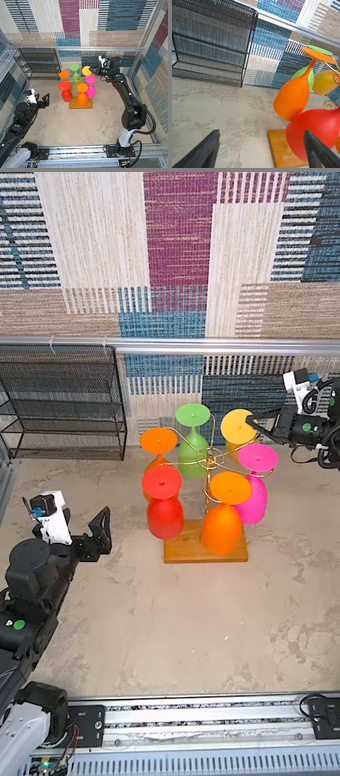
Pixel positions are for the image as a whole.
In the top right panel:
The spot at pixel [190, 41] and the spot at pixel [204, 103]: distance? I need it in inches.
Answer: Around 10.9 in.
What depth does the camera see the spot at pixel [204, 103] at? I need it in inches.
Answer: Maybe 17.4 in.
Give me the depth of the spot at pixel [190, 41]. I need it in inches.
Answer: Maybe 17.7 in.
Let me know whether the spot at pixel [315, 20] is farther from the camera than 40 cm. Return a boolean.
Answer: True
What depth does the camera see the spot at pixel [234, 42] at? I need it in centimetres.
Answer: Somewhere near 49.9 cm.
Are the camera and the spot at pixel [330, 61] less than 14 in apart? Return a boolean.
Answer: True
